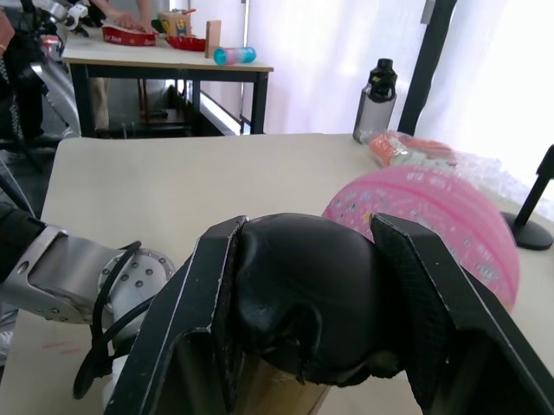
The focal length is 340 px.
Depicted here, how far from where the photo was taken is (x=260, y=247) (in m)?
0.072

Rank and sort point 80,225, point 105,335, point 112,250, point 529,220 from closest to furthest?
1. point 105,335
2. point 112,250
3. point 80,225
4. point 529,220

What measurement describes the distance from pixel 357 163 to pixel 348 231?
26.69 inches

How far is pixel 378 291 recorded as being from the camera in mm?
69

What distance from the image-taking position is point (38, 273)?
0.233 m

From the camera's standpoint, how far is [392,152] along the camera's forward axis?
65.4 centimetres

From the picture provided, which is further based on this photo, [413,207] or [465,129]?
[465,129]

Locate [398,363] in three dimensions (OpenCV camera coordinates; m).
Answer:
(0.024, 0.032, 0.067)

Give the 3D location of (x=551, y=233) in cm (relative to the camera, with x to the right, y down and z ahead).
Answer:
(45.9, 4.9, 55.5)

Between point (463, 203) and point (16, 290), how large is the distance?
32.1 centimetres

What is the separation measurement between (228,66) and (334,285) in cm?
148.0

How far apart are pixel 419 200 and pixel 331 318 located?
20.5 centimetres

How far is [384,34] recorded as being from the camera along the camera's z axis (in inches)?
42.19

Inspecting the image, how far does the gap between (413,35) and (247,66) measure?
696 millimetres

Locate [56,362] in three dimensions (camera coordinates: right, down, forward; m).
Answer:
(-0.184, 0.132, 0.275)

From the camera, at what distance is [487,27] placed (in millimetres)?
792

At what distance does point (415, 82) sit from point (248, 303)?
104.5cm

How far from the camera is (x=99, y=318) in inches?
9.14

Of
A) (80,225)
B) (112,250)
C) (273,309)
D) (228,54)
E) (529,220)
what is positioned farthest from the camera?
(228,54)

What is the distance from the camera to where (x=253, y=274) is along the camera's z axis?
0.226 ft

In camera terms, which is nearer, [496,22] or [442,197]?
[442,197]

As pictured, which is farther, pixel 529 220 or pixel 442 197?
pixel 529 220

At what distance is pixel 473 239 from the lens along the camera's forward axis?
0.748ft
